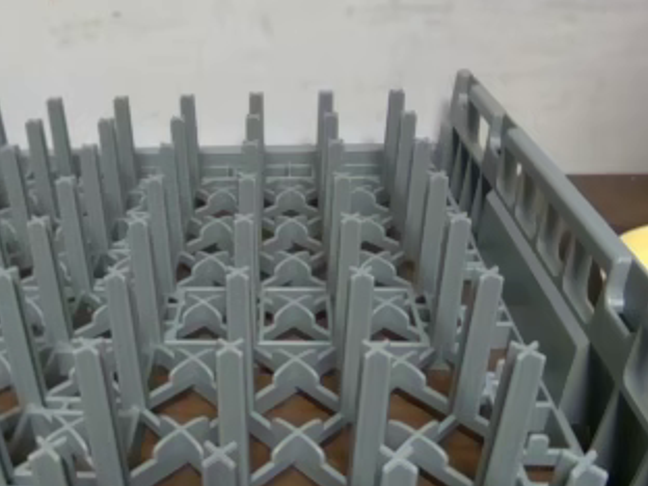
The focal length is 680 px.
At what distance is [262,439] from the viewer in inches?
12.18

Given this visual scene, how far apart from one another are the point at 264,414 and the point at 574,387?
14.1 centimetres

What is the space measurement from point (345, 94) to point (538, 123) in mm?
164

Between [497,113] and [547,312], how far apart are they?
15.7cm

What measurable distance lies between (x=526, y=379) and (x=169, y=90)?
0.42 metres

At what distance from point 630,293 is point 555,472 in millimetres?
79

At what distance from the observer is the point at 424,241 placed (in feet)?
1.39

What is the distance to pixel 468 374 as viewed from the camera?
31.9 centimetres

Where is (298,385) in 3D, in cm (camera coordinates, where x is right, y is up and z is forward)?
(-1.4, -7.3, 34.4)

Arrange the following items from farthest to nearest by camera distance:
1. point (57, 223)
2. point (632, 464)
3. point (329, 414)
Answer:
point (57, 223), point (329, 414), point (632, 464)

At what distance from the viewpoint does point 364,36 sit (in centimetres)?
56.4

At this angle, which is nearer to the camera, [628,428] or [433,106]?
[628,428]

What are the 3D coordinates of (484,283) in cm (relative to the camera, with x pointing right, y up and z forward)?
(6.6, -1.7, 29.7)

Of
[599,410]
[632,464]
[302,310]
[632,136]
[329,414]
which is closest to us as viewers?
[632,464]

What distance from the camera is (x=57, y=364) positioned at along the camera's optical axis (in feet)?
1.14

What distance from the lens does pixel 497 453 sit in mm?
270

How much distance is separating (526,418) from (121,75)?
440mm

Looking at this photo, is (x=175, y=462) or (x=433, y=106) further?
(x=433, y=106)

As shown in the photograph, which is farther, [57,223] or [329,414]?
[57,223]

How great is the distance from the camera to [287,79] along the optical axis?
0.57 m

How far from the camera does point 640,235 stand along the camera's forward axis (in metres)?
0.48

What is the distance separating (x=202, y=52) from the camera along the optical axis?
0.56 metres

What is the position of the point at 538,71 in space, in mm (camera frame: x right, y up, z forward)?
(169, 137, 588)
